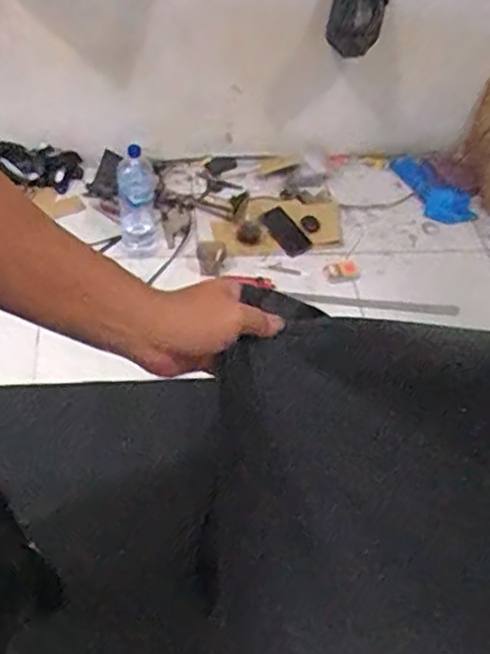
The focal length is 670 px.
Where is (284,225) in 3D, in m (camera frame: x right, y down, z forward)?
(0.107, -0.275, 1.842)

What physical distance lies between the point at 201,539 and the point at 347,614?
24.6cm

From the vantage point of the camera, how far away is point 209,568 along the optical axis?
0.996 m

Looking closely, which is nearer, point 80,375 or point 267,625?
point 267,625

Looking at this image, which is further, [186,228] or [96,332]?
[186,228]

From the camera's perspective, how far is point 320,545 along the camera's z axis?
0.911m

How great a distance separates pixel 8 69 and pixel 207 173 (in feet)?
1.951

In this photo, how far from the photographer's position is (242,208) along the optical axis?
1795 mm

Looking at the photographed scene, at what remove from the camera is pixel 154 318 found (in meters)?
0.484

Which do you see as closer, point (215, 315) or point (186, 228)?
point (215, 315)

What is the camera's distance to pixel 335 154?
198.0 cm

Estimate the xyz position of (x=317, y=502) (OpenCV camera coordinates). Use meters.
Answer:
(0.097, 0.235, 0.883)

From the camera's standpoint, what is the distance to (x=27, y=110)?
1.829m

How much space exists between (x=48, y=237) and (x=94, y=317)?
63 mm

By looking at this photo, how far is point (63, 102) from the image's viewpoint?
69.59 inches

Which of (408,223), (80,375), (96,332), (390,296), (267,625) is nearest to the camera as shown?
(96,332)

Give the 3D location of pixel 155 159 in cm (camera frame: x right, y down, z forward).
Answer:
(-26.7, -49.6, 201.2)

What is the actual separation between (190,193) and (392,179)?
57.6 cm

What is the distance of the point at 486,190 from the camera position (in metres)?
1.967

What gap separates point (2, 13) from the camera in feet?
5.658

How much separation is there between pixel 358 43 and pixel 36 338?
0.990m

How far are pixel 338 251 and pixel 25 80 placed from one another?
0.949m

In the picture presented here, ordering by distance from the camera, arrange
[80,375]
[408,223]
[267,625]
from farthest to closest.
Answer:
[408,223] > [80,375] > [267,625]
